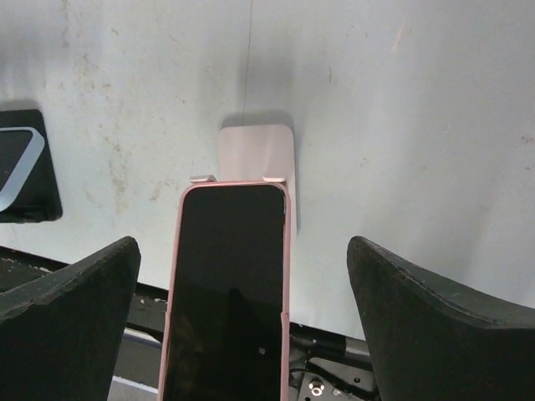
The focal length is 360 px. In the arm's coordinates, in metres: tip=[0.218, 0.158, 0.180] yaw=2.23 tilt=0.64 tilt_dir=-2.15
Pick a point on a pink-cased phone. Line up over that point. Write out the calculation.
Pink-cased phone: at (231, 183)
Spot straight below the gripper: (277, 190)
Gap right in the image ≈ -0.032 m
Gap up in the image ≈ 0.002 m
Image right, in the arm's axes = (cos(yaw), sin(yaw)) = (cos(2.23), sin(2.23)) = (-0.612, 0.790)
Image up, in the arm's axes = (-sin(yaw), cos(yaw)) = (-0.790, -0.612)
Move = gap right × image right + gap up × image up = -0.032 × (-0.612, 0.790) + 0.002 × (-0.790, -0.612) = (0.018, -0.027) m
Target = tip + move = (0.218, 0.158) + (0.018, -0.027) = (0.236, 0.131) m
Length of the move = √(0.018² + (-0.027)²) = 0.032 m
Already lined up (within 0.02 m)? 0.032 ≥ 0.02, so no
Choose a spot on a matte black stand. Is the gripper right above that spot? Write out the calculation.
Matte black stand: at (37, 206)
Spot straight below the gripper: (277, 190)
Gap right in the image ≈ -0.261 m
Gap up in the image ≈ -0.047 m
Image right, in the arm's axes = (cos(yaw), sin(yaw)) = (cos(2.23), sin(2.23)) = (-0.612, 0.790)
Image up, in the arm's axes = (-sin(yaw), cos(yaw)) = (-0.790, -0.612)
Move = gap right × image right + gap up × image up = -0.261 × (-0.612, 0.790) + (-0.047) × (-0.790, -0.612) = (0.197, -0.177) m
Target = tip + move = (0.218, 0.158) + (0.197, -0.177) = (0.415, -0.019) m
Length of the move = √(0.197² + (-0.177)²) = 0.265 m
Lined up (within 0.02 m)? 0.265 ≥ 0.02, so no
